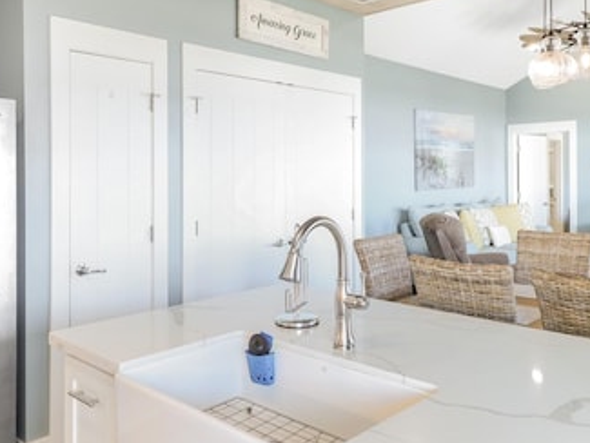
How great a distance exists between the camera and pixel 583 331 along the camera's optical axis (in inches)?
73.5

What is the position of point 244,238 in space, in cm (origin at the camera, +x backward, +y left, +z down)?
(-357, 32, 11)

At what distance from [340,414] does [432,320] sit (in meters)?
0.51

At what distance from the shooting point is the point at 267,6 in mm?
3612

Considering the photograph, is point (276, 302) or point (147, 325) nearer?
point (147, 325)

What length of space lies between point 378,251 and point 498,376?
6.13 ft

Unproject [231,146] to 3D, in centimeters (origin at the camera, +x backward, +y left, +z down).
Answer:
(-346, 40, -48)

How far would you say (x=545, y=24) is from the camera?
6.12 meters

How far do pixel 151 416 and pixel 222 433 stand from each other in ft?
0.87

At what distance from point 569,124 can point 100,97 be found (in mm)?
6962

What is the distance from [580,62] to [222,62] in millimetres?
2220

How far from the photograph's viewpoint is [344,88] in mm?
4204

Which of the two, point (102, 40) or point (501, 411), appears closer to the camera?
point (501, 411)

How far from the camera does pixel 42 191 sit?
2680 mm

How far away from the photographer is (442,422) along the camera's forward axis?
107 centimetres

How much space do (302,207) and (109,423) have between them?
2.60 metres

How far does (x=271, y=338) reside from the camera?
62.6 inches

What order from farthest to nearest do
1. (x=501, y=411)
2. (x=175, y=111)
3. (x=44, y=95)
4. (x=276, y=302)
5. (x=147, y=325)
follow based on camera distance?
(x=175, y=111) > (x=44, y=95) > (x=276, y=302) > (x=147, y=325) > (x=501, y=411)

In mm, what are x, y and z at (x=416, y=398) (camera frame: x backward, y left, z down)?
(-1281, -283, 406)

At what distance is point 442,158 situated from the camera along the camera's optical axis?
713 cm

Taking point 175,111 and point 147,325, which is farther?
point 175,111

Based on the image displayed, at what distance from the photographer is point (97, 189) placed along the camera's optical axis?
2856 mm

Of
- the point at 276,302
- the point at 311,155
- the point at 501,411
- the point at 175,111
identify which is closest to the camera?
the point at 501,411
